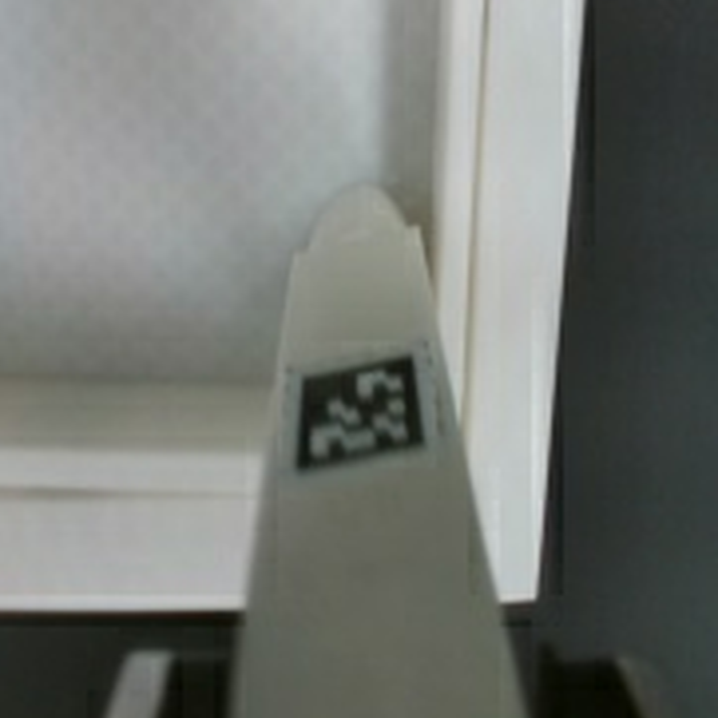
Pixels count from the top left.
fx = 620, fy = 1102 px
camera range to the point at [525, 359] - 161 millimeters
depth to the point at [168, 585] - 175 millimeters
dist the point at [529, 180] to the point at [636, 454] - 76 millimeters
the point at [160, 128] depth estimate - 174 millimeters
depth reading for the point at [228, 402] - 185 millimeters
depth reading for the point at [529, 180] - 151 millimeters
